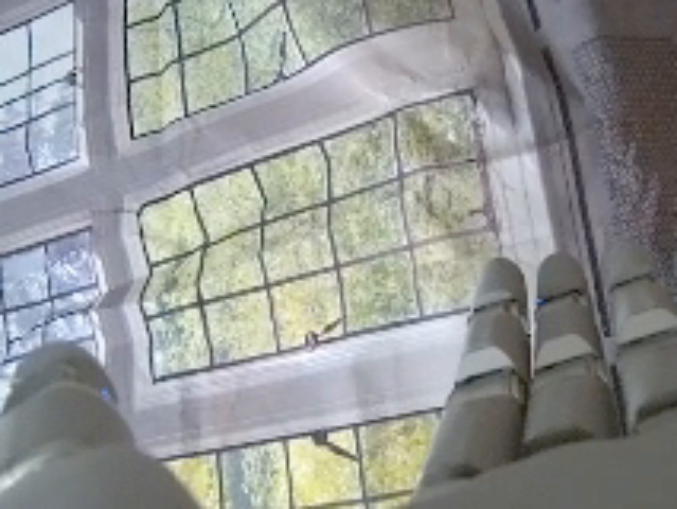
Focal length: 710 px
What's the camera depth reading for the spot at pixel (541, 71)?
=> 22.0 inches, roughly.
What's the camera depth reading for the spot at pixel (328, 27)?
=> 24.0 inches, roughly.
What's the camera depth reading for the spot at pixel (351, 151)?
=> 23.7 inches, roughly.
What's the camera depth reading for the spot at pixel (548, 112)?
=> 21.5 inches, roughly.
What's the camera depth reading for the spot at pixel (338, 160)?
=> 23.9 inches, roughly.
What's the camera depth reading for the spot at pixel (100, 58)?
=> 30.3 inches, roughly.
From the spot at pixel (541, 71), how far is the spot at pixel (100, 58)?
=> Roughly 17.9 inches in a straight line.
